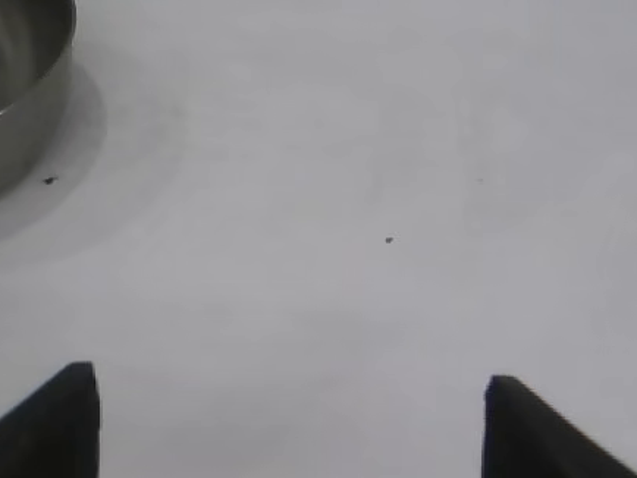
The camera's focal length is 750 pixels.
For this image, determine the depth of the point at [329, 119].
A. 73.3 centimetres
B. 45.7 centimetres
B. 45.7 centimetres

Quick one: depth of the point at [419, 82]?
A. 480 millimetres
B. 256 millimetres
A. 480 millimetres

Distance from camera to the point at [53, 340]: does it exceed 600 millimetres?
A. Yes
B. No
B. No

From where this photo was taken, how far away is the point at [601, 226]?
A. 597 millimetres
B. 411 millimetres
B. 411 millimetres

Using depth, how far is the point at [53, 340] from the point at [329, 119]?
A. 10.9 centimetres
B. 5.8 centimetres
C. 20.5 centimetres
C. 20.5 centimetres

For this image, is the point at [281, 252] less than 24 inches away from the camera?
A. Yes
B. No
A. Yes

